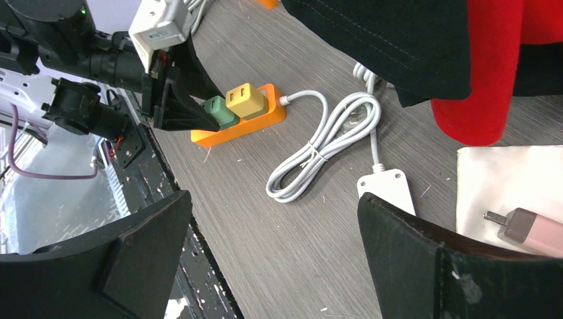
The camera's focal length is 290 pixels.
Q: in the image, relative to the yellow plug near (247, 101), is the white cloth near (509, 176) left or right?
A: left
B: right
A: B
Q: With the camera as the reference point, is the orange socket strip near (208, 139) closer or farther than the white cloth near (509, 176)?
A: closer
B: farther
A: B
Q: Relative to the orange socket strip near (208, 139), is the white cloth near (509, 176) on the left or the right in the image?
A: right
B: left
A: A
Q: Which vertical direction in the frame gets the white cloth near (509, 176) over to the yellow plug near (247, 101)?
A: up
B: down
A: A
